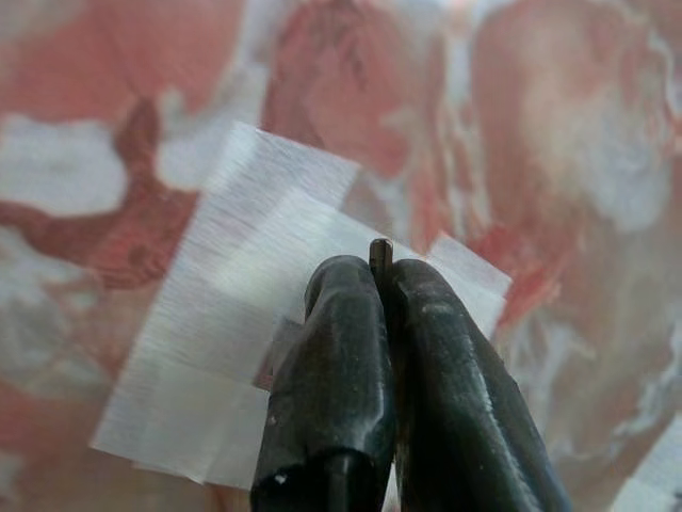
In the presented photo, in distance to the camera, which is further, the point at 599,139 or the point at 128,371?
the point at 599,139

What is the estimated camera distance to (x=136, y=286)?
0.358ft

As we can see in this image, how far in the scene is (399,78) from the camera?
0.115m

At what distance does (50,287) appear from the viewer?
4.08 inches

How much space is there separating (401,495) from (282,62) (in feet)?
0.316

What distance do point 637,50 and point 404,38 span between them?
81 mm

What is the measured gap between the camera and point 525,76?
0.413 ft

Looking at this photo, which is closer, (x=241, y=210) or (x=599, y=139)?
(x=241, y=210)

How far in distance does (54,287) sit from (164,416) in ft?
0.151

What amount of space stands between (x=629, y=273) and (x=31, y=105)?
0.638 feet

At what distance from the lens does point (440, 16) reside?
114 mm

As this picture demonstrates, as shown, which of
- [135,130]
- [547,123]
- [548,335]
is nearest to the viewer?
[135,130]

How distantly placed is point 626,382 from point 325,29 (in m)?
0.180

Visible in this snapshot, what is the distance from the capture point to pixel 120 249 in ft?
0.347

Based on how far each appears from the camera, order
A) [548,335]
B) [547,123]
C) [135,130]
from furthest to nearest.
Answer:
[548,335] → [547,123] → [135,130]

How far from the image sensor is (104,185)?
0.331 feet

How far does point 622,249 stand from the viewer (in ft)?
0.512

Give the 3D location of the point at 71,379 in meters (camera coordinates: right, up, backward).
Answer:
(-0.069, -0.033, -0.111)

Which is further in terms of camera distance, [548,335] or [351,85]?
[548,335]

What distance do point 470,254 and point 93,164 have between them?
0.358ft

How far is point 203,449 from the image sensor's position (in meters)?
0.127

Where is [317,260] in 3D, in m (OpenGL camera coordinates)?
(-0.006, -0.003, -0.122)

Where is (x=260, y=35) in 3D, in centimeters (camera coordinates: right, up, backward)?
(-1.8, 5.2, -10.2)
